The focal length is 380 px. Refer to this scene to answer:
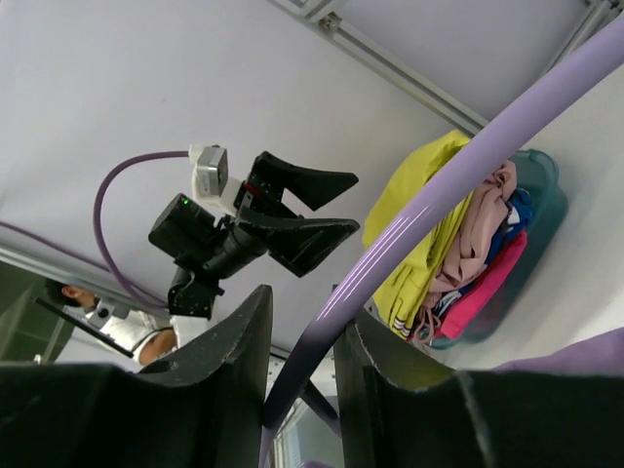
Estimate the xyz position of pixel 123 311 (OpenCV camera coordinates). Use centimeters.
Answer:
(-43.5, 17.1, 87.6)

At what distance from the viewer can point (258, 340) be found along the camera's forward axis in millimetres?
94

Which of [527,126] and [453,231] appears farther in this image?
[453,231]

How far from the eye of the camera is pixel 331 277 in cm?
93.0

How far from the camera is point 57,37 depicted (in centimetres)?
64.9

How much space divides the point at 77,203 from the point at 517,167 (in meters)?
0.839

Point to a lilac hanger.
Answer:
[429,195]

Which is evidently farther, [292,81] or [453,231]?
[292,81]

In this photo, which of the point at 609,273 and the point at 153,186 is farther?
the point at 153,186

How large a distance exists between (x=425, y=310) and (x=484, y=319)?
9.5cm

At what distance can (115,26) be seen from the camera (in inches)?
25.67

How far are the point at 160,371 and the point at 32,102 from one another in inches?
32.64

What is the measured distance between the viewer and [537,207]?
55.7 centimetres

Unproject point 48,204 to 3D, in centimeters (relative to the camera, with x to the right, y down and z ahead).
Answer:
(-53.9, -6.8, 77.3)

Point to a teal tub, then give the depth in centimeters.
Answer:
[541, 185], 57.0 centimeters

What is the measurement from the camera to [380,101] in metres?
0.757

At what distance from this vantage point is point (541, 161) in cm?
58.9

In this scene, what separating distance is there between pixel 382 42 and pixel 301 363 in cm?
73.3

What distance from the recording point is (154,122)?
2.395ft
